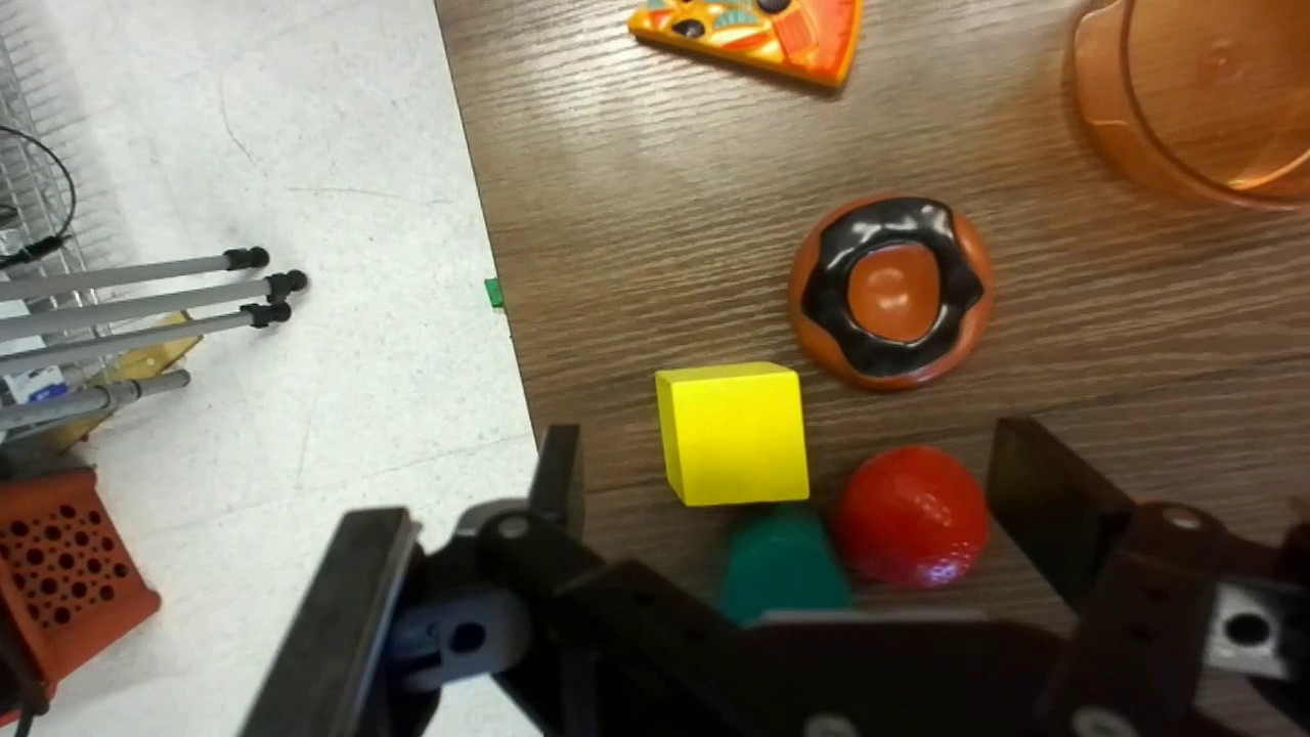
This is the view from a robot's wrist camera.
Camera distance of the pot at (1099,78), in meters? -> About 0.190 meters.
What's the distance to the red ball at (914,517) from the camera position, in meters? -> About 0.217 meters.
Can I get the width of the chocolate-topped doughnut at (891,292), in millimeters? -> About 58 millimeters.
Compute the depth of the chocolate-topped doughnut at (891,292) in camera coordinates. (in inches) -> About 8.6 inches.
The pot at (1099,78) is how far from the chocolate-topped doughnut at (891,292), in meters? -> About 0.073 meters.
